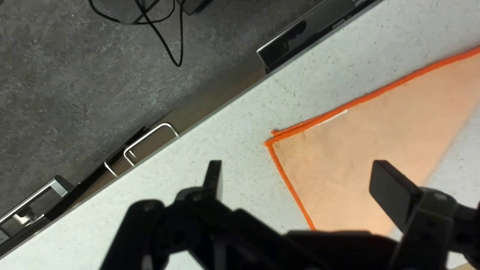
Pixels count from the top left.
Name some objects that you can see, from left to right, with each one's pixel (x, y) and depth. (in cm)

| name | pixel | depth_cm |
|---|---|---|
| metal drawer handle | [62, 186] | 74.6 |
| orange cloth | [325, 161] | 33.5 |

